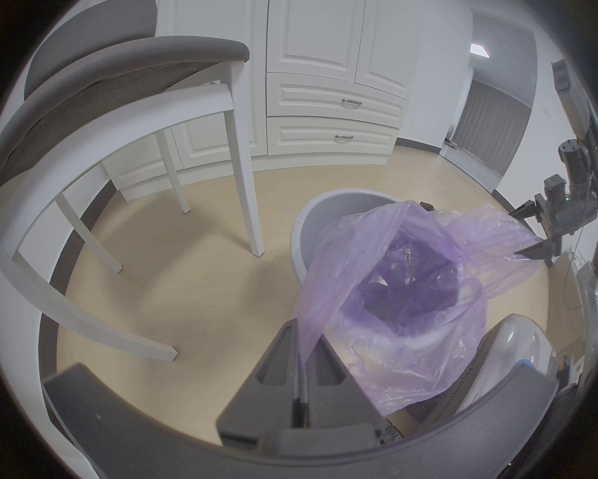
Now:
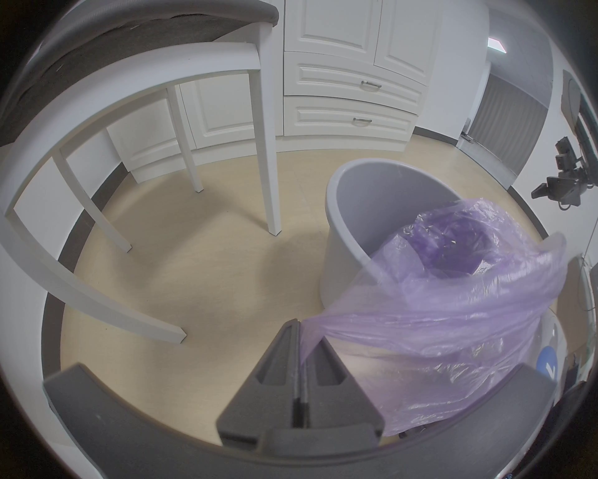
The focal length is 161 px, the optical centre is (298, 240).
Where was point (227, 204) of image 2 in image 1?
[213, 226]
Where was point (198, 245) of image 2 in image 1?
[186, 267]
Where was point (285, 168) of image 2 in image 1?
[269, 187]
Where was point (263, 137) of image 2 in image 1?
[239, 172]
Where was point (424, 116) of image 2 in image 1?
[405, 128]
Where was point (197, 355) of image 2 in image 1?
[189, 372]
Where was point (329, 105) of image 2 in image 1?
[311, 124]
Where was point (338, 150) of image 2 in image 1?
[321, 166]
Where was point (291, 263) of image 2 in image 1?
[273, 283]
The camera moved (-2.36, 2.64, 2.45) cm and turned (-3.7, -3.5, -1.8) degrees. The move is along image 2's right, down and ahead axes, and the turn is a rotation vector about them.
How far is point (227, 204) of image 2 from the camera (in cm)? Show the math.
In image 1: (213, 226)
Lens distortion: too large to triangulate
Estimated depth ≈ 48.9 cm
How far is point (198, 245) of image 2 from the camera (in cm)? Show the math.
In image 1: (186, 267)
Lens distortion: too large to triangulate
Estimated depth ≈ 38.9 cm
